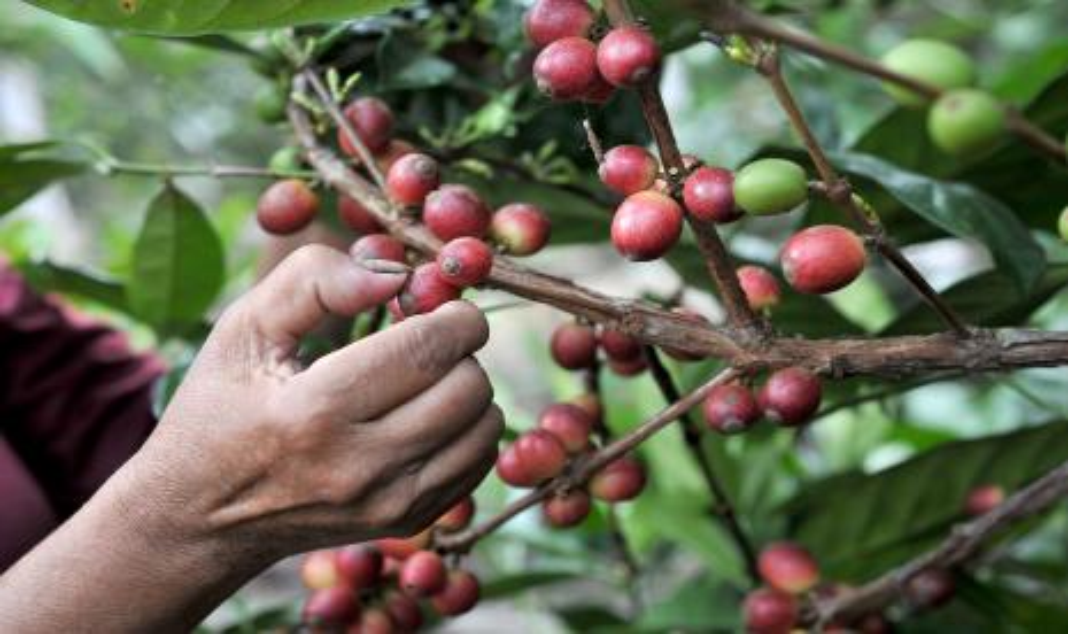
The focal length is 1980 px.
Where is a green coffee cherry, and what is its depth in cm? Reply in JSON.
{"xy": [926, 67], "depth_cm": 32.8}
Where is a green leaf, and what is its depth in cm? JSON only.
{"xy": [958, 214], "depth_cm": 45.3}
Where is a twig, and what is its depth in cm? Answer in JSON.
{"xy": [584, 467], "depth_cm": 44.4}
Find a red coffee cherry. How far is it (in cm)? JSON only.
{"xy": [823, 258], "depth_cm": 38.2}
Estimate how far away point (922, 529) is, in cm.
58.4
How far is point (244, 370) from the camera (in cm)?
40.2
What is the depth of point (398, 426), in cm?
39.1
